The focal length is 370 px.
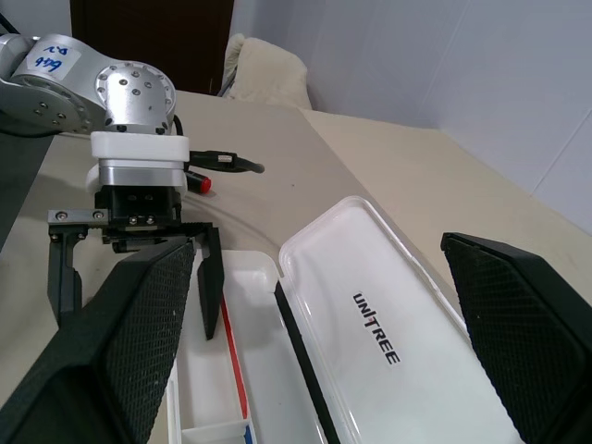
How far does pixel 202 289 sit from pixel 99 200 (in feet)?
0.298

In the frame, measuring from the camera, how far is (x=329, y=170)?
0.559m

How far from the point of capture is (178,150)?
23.2 cm

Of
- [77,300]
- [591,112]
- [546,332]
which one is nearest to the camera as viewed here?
[546,332]

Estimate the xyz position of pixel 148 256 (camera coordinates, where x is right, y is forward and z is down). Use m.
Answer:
(-0.030, 0.078, 0.007)

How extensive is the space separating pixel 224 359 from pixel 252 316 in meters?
0.047

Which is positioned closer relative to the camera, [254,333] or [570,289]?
[570,289]

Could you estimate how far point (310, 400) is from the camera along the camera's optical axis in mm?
243

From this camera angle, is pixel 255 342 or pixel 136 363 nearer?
pixel 136 363

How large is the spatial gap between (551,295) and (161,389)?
0.260 ft

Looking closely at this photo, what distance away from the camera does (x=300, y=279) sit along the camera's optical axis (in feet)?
0.907

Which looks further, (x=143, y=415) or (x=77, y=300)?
(x=77, y=300)

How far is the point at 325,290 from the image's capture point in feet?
0.846

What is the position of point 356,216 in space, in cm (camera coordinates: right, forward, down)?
(4.8, 26.6, -0.4)

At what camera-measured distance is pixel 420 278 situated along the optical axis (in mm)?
220

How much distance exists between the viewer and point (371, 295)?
0.235 m

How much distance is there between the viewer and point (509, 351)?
7.3 centimetres

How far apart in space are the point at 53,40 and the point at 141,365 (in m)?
0.292

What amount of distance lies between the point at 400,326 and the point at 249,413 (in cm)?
10.6

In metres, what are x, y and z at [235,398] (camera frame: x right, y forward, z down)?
(-0.035, 0.228, 0.111)

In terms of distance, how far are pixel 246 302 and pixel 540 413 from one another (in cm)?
24.8

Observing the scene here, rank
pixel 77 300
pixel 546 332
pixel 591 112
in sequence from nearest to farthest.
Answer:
pixel 546 332 < pixel 77 300 < pixel 591 112

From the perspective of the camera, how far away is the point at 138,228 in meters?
0.226
